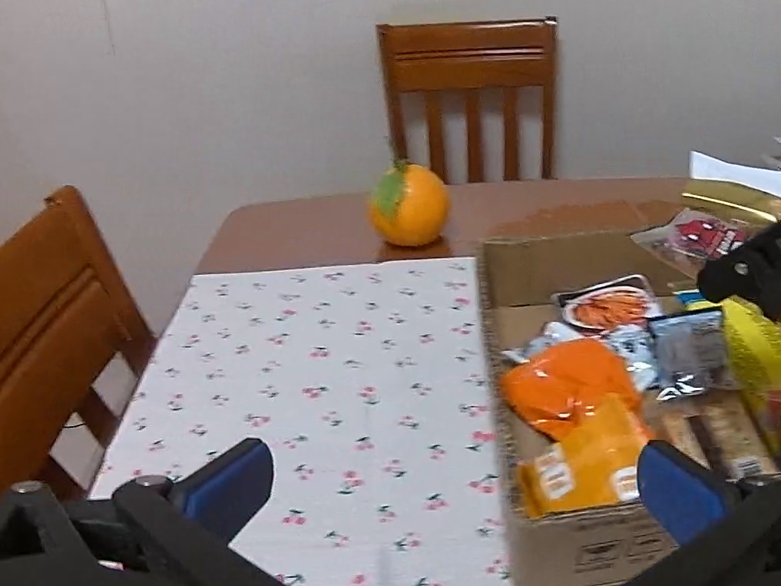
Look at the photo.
Which is farther away in this picture, the cherry-print cloth located at (356, 370) or the orange located at (408, 203)?
(A) the orange
(B) the cherry-print cloth
Answer: A
narrower than 100 millimetres, the orange located at (408, 203)?
(A) No
(B) Yes
Answer: B
What distance is the cardboard box located at (583, 551) from the camera at?
(A) 233 millimetres
(B) 150 millimetres
(C) 363 millimetres
(D) 97 millimetres
Answer: A
